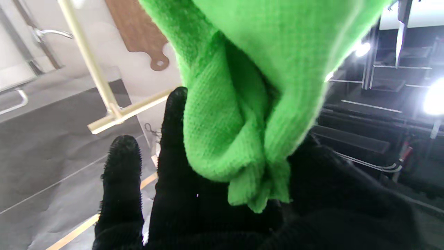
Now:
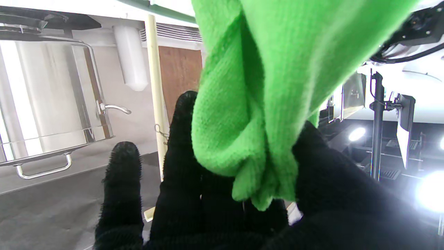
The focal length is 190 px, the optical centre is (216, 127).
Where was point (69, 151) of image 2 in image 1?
[20, 87]
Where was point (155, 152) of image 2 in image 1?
[118, 80]
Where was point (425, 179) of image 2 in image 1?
[432, 88]
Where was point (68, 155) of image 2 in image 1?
[20, 91]
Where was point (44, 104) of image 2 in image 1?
out of view
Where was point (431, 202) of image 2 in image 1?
[431, 109]
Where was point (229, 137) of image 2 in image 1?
moved
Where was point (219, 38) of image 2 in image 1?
moved
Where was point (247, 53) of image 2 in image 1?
moved
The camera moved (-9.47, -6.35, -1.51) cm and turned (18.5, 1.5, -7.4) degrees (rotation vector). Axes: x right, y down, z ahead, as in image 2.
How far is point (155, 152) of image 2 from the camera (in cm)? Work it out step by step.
In image 1: (118, 80)
Lens distortion: small
With the camera's turn undone = (118, 80) rotated by (-18.5, -1.5, 7.4) degrees = (118, 130)
Parallax in x = 118 - 155 = -37 px
Pixels from centre = 118 - 216 = -98 px
Depth = (focal length * move right - pixels from centre * move ahead) / parallax = (190 * (-9.47) - (-98) * (-1.51)) / (-37) = (-1799.3 - 147.98) / (-37) = -1947.28 / (-37) = 52.6 cm
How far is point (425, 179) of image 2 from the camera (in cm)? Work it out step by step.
In image 1: (432, 88)
Lens distortion: too large to triangulate
Depth by eye: about 269.4 cm
